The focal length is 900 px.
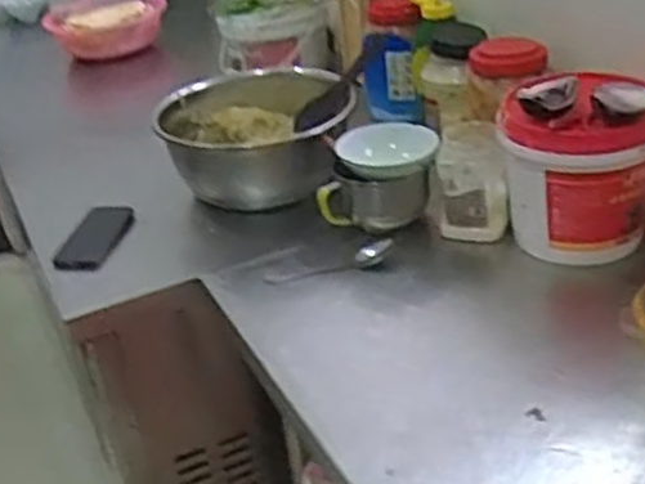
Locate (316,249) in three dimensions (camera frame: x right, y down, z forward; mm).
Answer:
(-10, 11, 1371)

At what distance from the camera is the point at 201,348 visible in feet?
4.604

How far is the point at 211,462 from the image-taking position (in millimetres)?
1480

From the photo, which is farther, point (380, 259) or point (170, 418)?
point (170, 418)

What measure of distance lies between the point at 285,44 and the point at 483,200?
78.7cm

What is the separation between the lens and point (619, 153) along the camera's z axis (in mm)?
1124

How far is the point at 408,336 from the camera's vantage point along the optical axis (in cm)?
112.3

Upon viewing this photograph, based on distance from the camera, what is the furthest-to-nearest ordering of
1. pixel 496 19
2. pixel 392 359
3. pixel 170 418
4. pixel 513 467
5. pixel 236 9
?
pixel 236 9 > pixel 496 19 > pixel 170 418 > pixel 392 359 > pixel 513 467

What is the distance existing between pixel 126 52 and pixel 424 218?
1347 mm

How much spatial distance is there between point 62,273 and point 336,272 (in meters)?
0.402

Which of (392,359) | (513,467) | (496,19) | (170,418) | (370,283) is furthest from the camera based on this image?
(496,19)

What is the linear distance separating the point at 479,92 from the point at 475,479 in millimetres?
648

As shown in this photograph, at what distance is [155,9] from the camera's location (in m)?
2.347

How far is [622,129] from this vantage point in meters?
1.110

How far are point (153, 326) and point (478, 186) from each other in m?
0.515

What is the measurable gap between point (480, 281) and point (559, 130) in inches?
9.32

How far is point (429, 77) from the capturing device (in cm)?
149.3

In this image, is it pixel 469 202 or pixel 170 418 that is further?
pixel 170 418

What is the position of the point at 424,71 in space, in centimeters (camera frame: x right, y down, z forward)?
(16.9, -28.3, 150.1)

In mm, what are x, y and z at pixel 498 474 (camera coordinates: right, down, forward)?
(172, 227, 887)

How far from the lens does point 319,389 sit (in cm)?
100.2

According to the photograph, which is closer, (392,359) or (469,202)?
(392,359)

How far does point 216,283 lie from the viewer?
1.240 meters
